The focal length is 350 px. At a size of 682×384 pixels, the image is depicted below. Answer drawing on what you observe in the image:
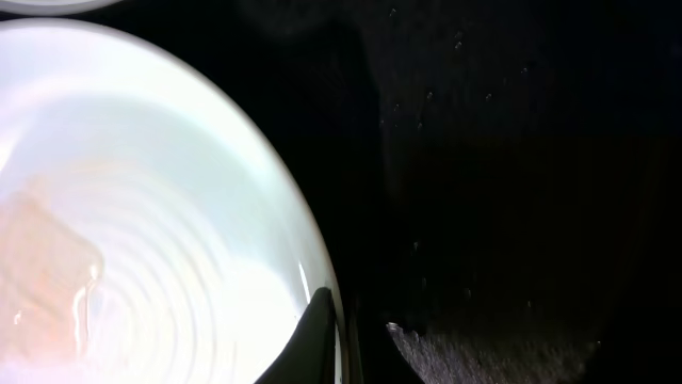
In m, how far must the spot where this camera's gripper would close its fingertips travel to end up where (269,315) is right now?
0.028

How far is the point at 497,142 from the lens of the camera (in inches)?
3.57

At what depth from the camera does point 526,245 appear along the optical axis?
0.091 m

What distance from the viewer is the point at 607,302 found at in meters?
0.088

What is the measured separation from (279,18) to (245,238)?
0.223ft

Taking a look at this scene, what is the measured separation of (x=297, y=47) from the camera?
10.0cm

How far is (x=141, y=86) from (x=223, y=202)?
47 millimetres

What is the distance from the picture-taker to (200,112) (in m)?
0.110

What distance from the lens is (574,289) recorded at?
0.090 m

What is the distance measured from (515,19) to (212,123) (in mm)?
91

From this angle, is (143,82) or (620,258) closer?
(620,258)

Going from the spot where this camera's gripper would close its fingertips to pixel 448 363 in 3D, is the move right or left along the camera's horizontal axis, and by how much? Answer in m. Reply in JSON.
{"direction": "right", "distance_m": 0.032}

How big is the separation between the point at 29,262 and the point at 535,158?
0.574ft

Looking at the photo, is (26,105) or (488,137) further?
(26,105)

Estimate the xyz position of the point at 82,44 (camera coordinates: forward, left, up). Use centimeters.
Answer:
(11.4, 8.5, 4.9)

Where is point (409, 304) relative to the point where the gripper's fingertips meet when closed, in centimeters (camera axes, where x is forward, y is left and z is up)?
(0.4, -2.1, 0.2)

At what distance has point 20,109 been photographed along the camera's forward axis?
0.124 metres

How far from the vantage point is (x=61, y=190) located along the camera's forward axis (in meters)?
0.125

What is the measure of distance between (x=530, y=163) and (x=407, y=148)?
0.104 feet

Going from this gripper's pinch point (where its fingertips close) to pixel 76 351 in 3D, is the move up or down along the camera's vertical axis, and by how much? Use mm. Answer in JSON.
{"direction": "down", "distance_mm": 25}

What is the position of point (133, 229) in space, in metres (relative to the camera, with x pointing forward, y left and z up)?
(0.121, 0.072, -0.014)

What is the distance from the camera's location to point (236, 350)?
0.377ft

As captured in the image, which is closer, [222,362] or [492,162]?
[492,162]

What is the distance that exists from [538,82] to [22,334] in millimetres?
195

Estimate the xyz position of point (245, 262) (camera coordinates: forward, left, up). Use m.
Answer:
(0.113, 0.030, -0.024)
